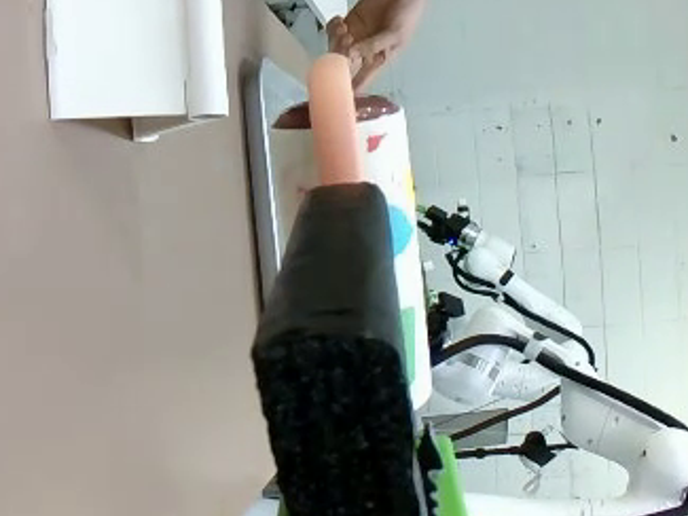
deeper of point (657, 381) and point (210, 151) = point (657, 381)
depth of point (7, 15) = 38.5 centimeters
range to point (631, 320) = 419.4 centimeters
point (653, 341) depth = 415.6 centimeters
point (238, 502)-point (64, 153) closer to camera = point (64, 153)
